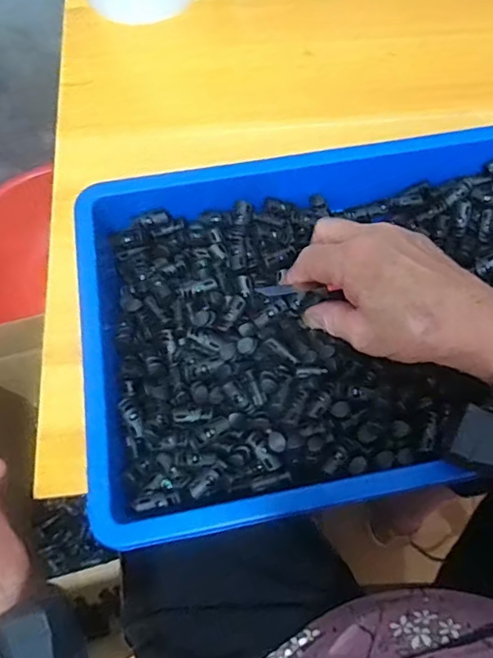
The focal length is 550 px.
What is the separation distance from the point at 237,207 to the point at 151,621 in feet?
1.06

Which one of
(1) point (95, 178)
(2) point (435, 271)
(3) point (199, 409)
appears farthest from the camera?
(1) point (95, 178)

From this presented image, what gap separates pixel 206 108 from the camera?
1.721ft

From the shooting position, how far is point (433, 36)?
525mm

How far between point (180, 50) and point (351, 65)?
0.548 feet

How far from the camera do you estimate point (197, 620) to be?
425mm

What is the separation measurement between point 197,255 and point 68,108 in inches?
8.39

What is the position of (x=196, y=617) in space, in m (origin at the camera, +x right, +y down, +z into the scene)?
(-0.034, 0.217, 0.426)

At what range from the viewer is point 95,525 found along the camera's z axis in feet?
1.08

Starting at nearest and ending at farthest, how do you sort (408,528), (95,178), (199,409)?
1. (199,409)
2. (95,178)
3. (408,528)

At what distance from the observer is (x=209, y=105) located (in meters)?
0.53

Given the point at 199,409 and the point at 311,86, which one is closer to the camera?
the point at 199,409

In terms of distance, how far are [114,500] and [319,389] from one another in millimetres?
141

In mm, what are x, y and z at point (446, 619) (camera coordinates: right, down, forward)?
(143, 205, 377)

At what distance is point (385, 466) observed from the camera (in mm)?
340

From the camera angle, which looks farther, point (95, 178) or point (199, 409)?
point (95, 178)

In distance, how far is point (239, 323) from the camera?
15.16 inches

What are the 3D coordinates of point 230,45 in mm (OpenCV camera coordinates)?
(-12, -281, 538)

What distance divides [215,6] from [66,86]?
170mm

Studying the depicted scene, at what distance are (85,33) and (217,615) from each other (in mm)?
531

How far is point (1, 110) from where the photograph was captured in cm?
92.0

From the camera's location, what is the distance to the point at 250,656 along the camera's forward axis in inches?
16.27
